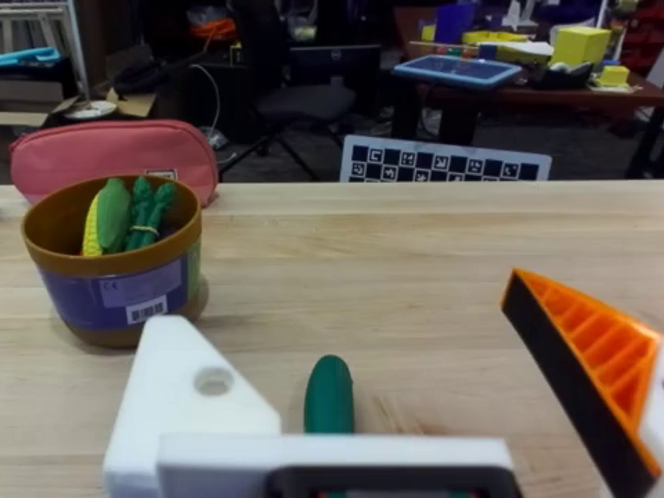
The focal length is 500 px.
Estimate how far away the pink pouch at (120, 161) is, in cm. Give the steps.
Real size ~ 23.5 cm
Opposite edges: (11, 160), (216, 163)
Size in the image = sqrt((216 - 11)**2 + (163 - 160)**2) = 205 px
Distance from the camera = focal length * real size / size in the image = 500 * 23.5 / 205 = 57.3 cm
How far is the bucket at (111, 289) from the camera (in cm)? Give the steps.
Real size ~ 12.8 cm
Opposite edges: (47, 290), (201, 220)
Size in the image = sqrt((201 - 47)**2 + (290 - 220)**2) = 169 px
Distance from the camera = focal length * real size / size in the image = 500 * 12.8 / 169 = 37.9 cm
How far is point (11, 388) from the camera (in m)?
0.378
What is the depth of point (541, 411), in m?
0.361
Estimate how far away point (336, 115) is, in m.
2.277
